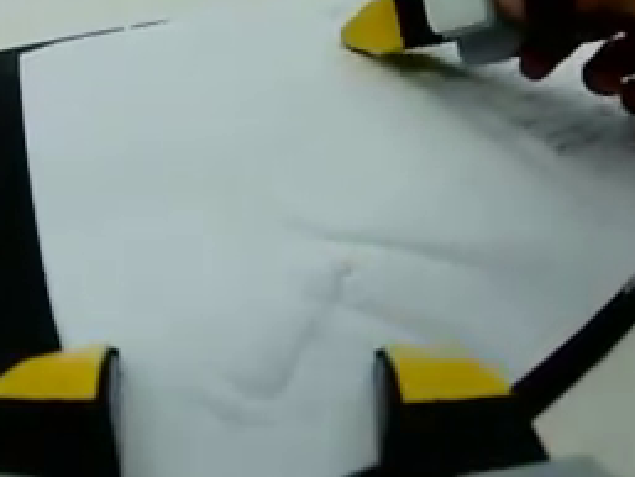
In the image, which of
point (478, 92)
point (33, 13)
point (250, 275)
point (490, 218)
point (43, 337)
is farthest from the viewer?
point (33, 13)

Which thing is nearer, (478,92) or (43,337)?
(43,337)

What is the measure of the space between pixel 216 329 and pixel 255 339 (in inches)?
0.43

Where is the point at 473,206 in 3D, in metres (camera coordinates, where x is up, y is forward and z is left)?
(0.010, 0.179, -0.055)

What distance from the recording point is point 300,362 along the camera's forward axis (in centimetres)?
13.1

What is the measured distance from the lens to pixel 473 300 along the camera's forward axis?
148mm

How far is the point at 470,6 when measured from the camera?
19.2 cm

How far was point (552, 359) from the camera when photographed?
0.137m

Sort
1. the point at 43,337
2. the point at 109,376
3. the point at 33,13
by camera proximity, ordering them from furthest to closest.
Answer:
the point at 33,13
the point at 43,337
the point at 109,376

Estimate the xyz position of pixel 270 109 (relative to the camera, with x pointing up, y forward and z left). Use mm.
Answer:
(57, 226, 21)

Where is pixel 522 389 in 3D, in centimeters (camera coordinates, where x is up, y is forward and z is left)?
(-4.3, 13.0, -5.5)

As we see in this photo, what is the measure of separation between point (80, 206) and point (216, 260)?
56 mm

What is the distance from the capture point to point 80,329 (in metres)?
0.131

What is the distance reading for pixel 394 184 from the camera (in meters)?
0.187

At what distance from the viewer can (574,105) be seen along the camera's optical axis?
24.2 cm

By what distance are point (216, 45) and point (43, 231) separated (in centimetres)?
16.7

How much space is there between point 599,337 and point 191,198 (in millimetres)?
144

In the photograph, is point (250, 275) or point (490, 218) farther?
point (490, 218)

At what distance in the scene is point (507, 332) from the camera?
0.457 ft

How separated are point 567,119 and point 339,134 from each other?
0.116m

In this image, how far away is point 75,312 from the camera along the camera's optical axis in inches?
5.32

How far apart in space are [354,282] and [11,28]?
0.319 metres

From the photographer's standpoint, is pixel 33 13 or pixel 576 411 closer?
pixel 576 411
